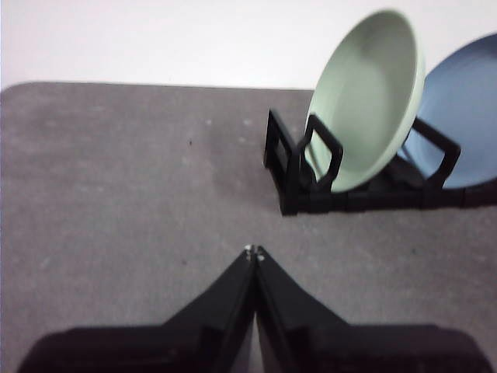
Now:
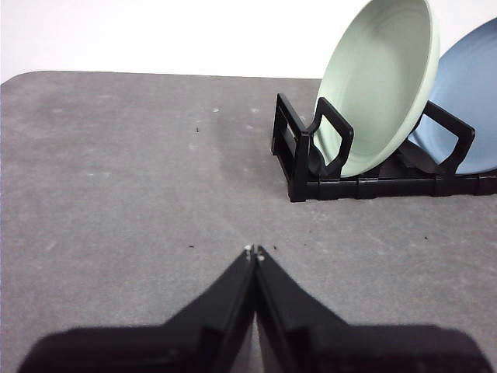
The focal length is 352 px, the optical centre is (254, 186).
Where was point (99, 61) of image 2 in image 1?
[93, 73]
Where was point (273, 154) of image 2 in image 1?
[265, 167]
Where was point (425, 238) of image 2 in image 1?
[413, 251]
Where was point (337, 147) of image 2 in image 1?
[327, 162]
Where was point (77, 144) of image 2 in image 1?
[70, 158]
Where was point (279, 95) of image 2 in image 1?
[270, 110]
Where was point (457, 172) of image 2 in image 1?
[444, 187]
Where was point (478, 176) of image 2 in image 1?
[465, 190]
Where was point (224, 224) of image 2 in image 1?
[217, 239]
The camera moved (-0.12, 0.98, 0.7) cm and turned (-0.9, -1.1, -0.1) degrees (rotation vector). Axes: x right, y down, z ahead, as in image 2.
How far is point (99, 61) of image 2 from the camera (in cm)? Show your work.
In image 1: (93, 73)
Lens distortion: small
Corrected for the turn = (93, 73) rotated by (0.9, 1.1, 0.1) degrees = (100, 68)
Shift in y = 68 - 61 = 7 px, too small to triangulate
Depth by eye: about 71.2 cm
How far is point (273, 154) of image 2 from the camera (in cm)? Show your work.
In image 1: (265, 167)
Lens distortion: small
Corrected for the turn = (265, 167) rotated by (0.9, 1.1, 0.1) degrees = (272, 161)
Shift in y = 161 - 154 = 7 px, too small to triangulate
Depth by eye: about 46.4 cm
